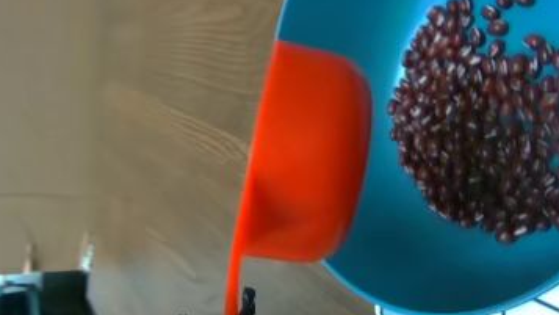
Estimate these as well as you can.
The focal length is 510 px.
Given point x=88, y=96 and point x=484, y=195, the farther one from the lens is point x=88, y=96.
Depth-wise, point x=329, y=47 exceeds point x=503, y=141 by 4.2 centimetres.
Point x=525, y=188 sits 20.6 centimetres from the camera.
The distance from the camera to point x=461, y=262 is 21.0 centimetres.
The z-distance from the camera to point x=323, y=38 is 25.1 centimetres.
